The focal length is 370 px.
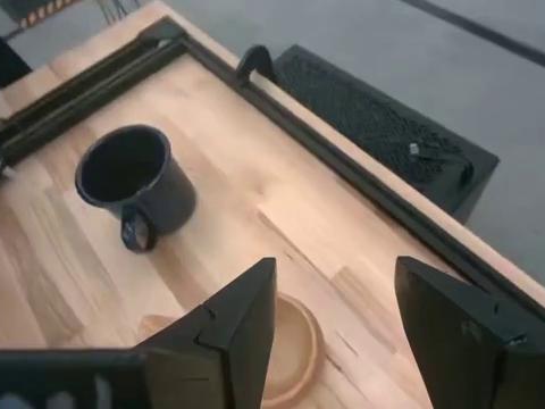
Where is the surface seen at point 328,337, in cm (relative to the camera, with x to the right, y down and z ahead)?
(5.4, 12.7, 34.7)

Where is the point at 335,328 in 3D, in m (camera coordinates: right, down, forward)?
(0.061, 0.120, 0.349)

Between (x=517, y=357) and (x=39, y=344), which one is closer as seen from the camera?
(x=517, y=357)

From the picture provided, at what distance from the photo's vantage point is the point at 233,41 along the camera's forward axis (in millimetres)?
2045

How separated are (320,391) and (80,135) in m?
0.480

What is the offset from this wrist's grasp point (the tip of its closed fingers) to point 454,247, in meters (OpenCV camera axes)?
(0.160, 0.023, 0.239)

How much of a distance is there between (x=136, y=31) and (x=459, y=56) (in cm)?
157.0

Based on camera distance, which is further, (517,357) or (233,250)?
(233,250)

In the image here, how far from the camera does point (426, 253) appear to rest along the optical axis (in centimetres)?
36.5

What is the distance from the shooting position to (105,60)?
0.606 metres

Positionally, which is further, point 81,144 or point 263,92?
point 81,144

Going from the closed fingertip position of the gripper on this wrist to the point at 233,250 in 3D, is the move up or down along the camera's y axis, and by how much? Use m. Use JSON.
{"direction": "down", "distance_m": 0.032}

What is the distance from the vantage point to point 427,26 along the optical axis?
1.815 metres

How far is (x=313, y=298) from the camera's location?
368 millimetres

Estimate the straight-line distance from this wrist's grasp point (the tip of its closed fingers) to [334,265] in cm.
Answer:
28.0

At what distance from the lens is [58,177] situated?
20.61 inches

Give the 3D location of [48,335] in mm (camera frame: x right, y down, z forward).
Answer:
(-240, 141, 410)

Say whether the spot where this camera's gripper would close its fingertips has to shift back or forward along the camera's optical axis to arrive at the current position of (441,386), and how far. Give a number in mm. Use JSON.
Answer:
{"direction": "back", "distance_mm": 32}

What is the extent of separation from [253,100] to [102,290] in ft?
0.991

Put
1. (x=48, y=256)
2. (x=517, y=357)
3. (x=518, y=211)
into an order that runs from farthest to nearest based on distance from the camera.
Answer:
(x=518, y=211) > (x=48, y=256) > (x=517, y=357)

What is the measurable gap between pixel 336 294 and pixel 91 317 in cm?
26.5

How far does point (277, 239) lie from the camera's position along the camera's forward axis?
0.409m

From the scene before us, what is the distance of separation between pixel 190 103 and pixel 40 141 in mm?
224

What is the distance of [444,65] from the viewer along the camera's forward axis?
166.2 cm

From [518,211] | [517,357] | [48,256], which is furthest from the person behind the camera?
[518,211]

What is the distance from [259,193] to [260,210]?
0.92 inches

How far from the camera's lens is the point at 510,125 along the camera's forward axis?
142.0 cm
